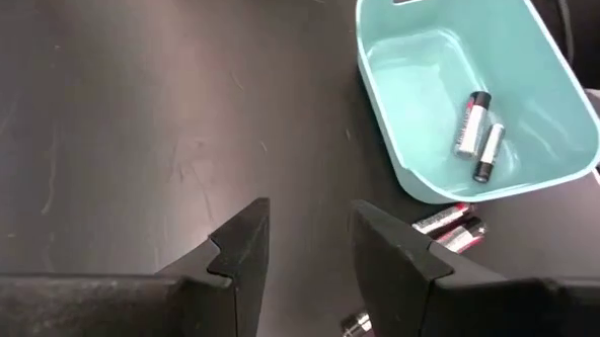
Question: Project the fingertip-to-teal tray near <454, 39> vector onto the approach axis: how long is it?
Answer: 18.5 centimeters

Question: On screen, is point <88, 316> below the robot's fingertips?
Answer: Yes

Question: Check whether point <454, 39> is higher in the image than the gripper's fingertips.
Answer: Yes

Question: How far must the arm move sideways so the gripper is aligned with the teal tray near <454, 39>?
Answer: 13.2 centimeters right

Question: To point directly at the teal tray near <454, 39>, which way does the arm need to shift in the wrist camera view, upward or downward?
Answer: Up

